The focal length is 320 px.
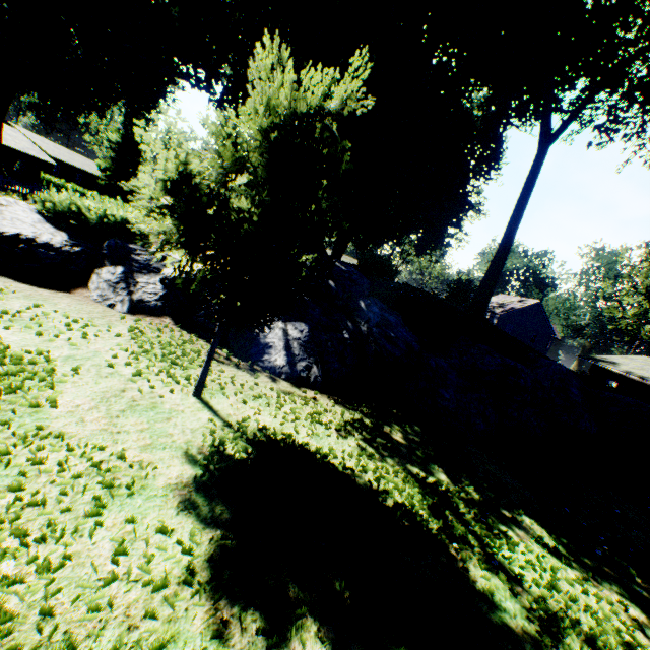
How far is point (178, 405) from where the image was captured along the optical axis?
480 cm

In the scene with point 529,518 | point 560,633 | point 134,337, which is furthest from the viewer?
point 134,337

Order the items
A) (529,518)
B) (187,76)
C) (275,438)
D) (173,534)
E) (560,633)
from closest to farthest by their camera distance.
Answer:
(173,534) → (560,633) → (275,438) → (529,518) → (187,76)

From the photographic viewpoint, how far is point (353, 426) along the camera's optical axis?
20.9 ft

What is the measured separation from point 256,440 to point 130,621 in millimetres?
2562

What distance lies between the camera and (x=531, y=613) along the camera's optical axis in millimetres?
3506

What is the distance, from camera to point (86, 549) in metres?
2.49

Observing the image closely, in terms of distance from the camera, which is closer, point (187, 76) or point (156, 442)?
point (156, 442)

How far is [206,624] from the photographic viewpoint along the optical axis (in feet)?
7.60

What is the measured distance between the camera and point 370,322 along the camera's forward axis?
9.13m

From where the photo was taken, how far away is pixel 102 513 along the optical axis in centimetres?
278

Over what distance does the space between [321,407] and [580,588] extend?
4.49 meters

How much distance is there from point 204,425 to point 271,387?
2.07 metres

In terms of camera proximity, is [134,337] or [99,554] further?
[134,337]

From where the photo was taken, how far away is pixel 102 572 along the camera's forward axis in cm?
238

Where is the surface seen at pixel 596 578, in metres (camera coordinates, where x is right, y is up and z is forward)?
(3.80, -3.55, 4.55)

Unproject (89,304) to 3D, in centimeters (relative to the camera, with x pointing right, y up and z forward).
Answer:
(-532, 47, 736)

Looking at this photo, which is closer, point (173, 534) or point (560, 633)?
point (173, 534)

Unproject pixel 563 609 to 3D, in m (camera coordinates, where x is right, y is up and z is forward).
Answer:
(2.70, -3.23, 3.69)

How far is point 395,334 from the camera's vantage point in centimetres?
893

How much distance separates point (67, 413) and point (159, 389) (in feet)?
4.33

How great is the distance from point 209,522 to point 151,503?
575 millimetres

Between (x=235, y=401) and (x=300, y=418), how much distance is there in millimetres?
1170
